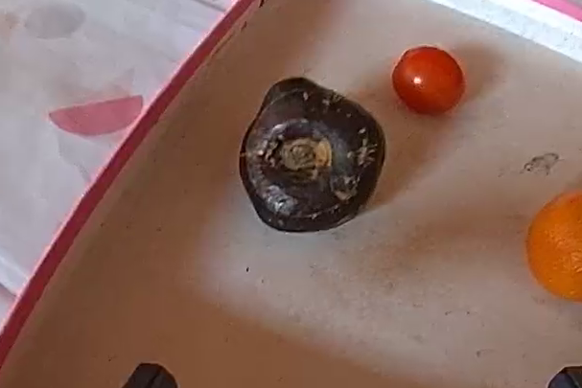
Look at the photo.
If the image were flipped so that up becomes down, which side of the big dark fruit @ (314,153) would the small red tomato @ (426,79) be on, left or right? Right.
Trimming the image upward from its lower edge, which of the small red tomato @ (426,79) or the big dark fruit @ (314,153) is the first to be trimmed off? The big dark fruit.
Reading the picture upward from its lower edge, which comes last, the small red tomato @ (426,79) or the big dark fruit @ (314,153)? The small red tomato.
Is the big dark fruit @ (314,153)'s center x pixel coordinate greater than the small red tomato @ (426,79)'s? No.
